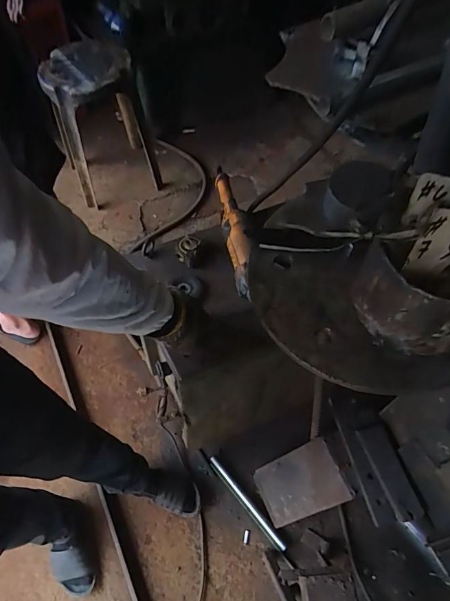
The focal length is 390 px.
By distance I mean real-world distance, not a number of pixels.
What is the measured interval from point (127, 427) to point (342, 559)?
720 mm

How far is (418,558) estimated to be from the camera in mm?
946

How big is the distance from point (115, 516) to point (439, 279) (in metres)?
1.028

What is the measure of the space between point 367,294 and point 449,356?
86 millimetres

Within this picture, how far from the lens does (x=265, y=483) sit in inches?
38.60

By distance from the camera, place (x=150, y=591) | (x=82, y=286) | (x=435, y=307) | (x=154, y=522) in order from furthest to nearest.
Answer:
(x=154, y=522)
(x=150, y=591)
(x=82, y=286)
(x=435, y=307)

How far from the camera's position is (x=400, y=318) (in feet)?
1.078

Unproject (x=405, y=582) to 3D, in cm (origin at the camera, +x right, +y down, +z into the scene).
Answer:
(46.8, 73.6, 92.3)

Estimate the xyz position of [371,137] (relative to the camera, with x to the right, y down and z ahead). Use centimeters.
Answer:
(20.5, -22.0, 63.2)

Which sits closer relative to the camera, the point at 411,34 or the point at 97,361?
the point at 411,34

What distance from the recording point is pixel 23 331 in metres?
1.290

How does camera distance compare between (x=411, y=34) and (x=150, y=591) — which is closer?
(x=411, y=34)

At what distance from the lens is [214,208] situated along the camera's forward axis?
173.2 cm

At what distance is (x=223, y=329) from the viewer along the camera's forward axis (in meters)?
0.744

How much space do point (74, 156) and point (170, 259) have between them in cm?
93.2

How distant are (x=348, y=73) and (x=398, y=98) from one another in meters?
0.115

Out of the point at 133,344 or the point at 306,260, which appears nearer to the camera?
the point at 306,260

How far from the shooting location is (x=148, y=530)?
978 mm

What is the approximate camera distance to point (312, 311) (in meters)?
0.381

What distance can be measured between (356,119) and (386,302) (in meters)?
0.391

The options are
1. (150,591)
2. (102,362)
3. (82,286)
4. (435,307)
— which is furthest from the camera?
(102,362)

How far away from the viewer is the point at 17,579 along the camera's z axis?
36.48 inches

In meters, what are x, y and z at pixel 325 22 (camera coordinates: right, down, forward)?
(0.152, -0.421, 0.729)
